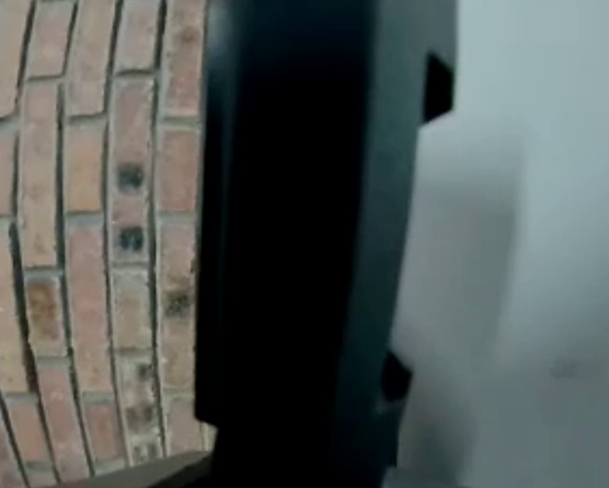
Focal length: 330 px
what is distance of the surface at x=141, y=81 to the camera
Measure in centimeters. It's roughly 39.6 cm from the lens.
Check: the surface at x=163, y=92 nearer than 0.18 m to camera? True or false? False
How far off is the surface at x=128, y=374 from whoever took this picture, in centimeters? Somewhere near 40.6 cm.
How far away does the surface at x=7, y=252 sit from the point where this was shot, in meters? Roughly 0.338 m from the viewpoint.
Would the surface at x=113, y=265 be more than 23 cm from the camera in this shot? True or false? True
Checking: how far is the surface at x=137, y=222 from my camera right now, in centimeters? Close to 40.4 cm.
